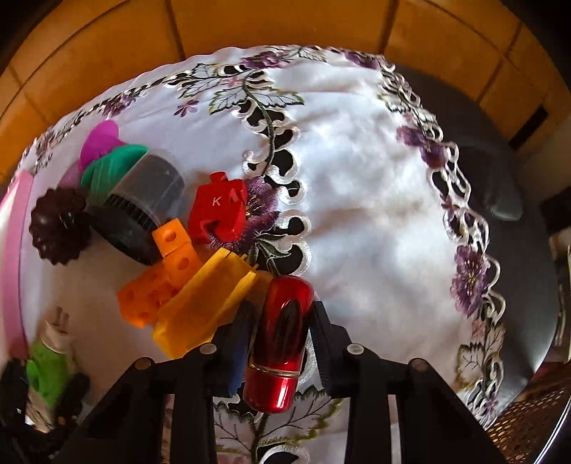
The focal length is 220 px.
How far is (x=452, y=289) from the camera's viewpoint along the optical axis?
4.88 inches

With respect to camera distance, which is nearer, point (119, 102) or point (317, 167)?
point (317, 167)

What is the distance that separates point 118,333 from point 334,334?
0.140m

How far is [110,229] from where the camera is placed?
0.093 meters

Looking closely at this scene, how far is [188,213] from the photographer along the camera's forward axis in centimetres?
14.1

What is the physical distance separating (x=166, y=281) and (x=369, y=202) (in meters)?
0.140

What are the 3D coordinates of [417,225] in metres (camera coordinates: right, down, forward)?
(0.101, -0.018, 0.140)

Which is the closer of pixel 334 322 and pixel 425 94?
pixel 334 322

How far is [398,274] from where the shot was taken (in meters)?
0.128

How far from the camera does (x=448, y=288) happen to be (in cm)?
12.4

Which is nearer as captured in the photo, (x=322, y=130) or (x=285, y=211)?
(x=285, y=211)

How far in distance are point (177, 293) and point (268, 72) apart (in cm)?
25.1

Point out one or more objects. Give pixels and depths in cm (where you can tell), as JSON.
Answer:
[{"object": "red block", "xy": [218, 210], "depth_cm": 12.5}, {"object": "orange block", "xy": [160, 281], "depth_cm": 10.6}, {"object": "glossy red capsule", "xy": [278, 342], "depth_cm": 9.5}, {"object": "black cushioned seat", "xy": [499, 200]}]

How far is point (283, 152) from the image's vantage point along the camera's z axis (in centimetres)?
15.6

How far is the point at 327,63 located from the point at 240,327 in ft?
1.014

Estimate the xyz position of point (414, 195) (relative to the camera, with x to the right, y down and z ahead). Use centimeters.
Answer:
(10.7, -4.3, 14.8)

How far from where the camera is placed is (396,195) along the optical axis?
14.8cm

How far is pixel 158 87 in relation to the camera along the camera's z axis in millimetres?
193
